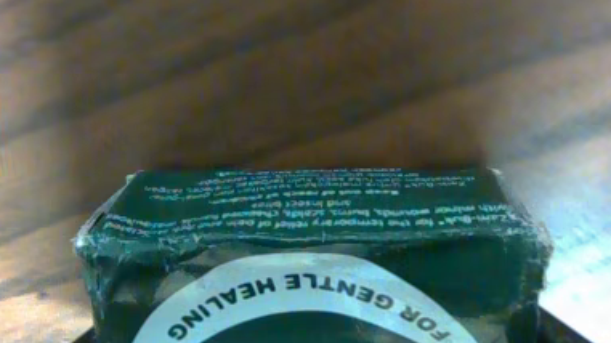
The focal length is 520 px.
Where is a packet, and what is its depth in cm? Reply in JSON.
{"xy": [315, 295], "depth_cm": 6.7}
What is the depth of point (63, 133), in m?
0.095
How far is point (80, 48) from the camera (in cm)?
9.0
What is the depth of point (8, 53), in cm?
9.2
